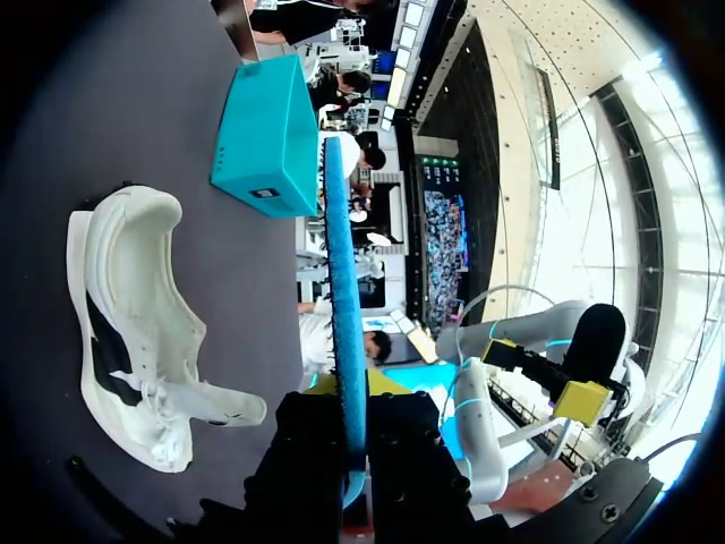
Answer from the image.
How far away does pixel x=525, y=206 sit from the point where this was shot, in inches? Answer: about 179.2 inches
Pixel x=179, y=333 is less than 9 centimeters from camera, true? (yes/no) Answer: no
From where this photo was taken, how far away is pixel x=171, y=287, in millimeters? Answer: about 160 millimeters
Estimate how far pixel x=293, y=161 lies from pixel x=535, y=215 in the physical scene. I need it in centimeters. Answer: about 570.6 centimeters
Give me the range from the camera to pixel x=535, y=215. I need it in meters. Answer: about 4.332 meters
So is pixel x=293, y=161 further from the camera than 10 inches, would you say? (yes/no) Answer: yes
